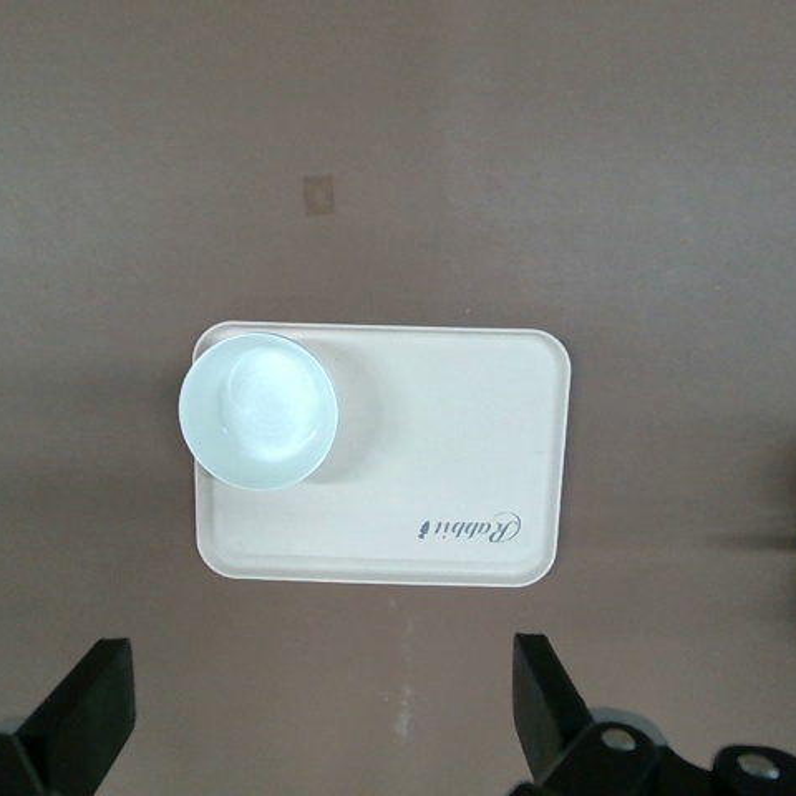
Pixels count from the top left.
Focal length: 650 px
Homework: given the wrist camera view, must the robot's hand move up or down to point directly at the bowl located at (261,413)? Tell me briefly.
Up.

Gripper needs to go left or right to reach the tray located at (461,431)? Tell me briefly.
Right, that's it.

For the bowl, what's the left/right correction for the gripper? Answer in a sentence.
My estimate is 7.6 centimetres left.

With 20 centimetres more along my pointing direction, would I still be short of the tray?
yes

